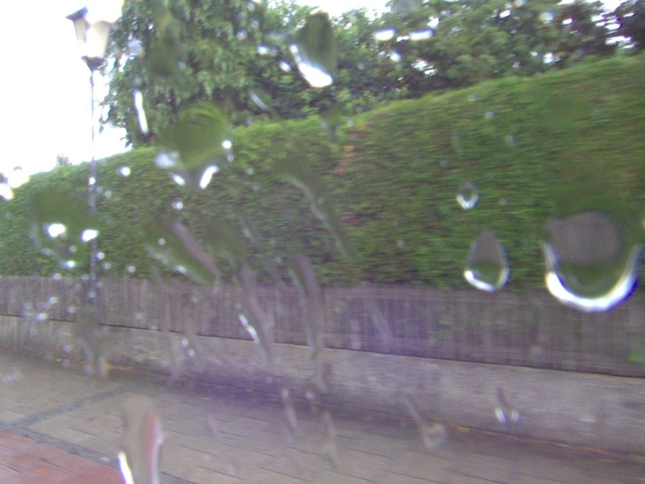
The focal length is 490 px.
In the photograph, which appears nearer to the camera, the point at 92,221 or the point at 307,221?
the point at 307,221

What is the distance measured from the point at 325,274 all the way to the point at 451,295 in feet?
3.53

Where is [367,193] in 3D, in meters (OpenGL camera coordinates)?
(0.37, 0.39, -4.16)

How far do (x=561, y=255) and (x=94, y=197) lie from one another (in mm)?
5022

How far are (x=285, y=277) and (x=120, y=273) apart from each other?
7.97 feet

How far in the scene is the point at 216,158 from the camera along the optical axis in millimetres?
5028

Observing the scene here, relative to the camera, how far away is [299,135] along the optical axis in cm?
459

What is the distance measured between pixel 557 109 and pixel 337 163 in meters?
1.70

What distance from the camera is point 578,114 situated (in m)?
3.47

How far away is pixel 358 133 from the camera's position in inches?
169

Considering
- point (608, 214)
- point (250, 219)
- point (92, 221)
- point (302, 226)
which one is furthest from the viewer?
point (92, 221)

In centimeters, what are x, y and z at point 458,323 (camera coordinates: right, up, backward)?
(105, -61, -387)

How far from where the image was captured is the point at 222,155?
4980 mm

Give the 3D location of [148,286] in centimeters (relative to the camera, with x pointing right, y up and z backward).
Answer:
(-203, -50, -552)

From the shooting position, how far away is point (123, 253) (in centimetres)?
571

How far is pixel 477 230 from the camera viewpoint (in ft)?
12.2

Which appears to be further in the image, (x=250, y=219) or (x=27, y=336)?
(x=27, y=336)

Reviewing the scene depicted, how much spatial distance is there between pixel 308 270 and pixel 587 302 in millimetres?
2174

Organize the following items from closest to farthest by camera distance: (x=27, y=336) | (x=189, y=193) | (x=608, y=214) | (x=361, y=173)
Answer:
(x=608, y=214)
(x=361, y=173)
(x=189, y=193)
(x=27, y=336)

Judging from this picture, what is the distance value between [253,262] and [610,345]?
299cm

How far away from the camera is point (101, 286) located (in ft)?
19.3

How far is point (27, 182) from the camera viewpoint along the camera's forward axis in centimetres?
684

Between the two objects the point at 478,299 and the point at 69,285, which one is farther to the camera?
the point at 69,285
